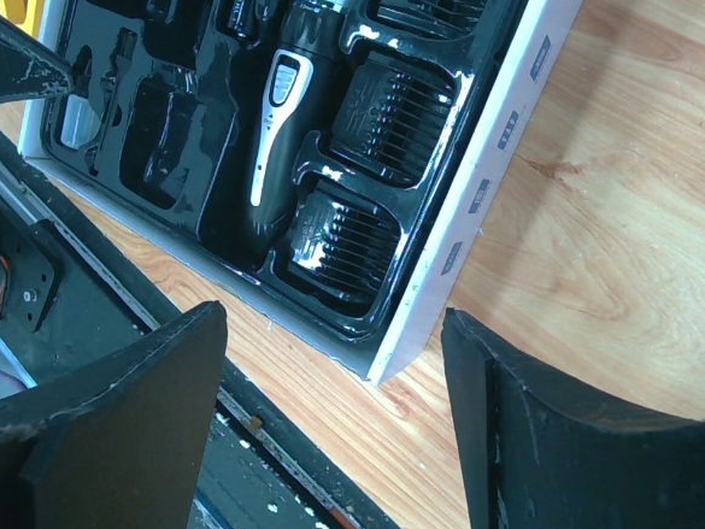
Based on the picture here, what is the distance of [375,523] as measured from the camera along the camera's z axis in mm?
297

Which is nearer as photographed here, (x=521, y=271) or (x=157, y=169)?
(x=521, y=271)

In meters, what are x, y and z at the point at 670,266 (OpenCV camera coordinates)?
(0.133, 0.001, 0.215)

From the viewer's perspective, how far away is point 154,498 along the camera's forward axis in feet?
0.323

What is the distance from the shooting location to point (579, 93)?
0.738 feet

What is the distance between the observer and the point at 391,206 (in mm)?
216

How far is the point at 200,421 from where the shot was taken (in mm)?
126

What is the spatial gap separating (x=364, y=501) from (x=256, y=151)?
8.08 inches

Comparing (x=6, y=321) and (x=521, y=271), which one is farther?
(x=6, y=321)

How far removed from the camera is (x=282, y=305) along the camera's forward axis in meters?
0.243

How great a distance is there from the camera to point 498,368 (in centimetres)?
9.6

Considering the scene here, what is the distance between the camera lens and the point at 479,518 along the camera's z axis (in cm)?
10.7

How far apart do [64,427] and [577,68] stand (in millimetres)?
234

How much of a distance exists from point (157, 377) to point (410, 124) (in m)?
0.156

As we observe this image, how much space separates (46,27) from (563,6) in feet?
0.929

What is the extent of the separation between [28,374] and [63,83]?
0.973 feet

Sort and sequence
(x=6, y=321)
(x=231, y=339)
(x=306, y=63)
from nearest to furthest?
(x=306, y=63) < (x=231, y=339) < (x=6, y=321)

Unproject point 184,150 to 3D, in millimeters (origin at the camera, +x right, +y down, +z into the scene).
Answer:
(-88, -60, 271)

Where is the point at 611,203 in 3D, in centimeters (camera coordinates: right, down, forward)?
(11.3, -2.7, 22.3)

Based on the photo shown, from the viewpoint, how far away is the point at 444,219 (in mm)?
197

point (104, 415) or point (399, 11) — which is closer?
point (104, 415)

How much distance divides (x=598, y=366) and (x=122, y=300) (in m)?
0.321

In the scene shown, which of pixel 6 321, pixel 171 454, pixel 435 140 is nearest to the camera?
pixel 171 454
